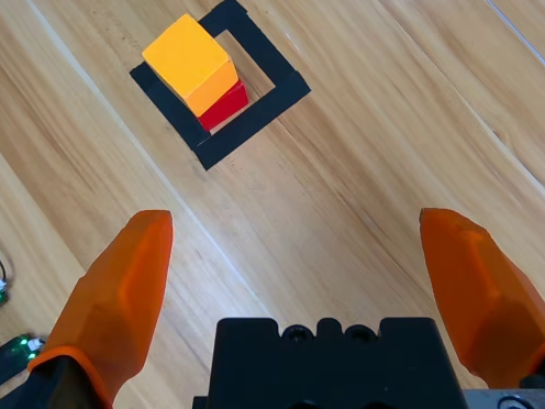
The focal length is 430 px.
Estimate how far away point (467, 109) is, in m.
0.329
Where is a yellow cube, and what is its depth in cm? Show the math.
Position in the image: (186, 56)
Opposite edges: (164, 33), (221, 95)
Size in pixels = √((221 − 164)² + (95 − 33)²) = 84 px
Actual size ≈ 5.1 cm
Depth = focal length × actual size / size in pixels = 430 × 5.1 / 84 = 26.1 cm
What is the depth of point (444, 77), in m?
0.332
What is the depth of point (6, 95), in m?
0.342
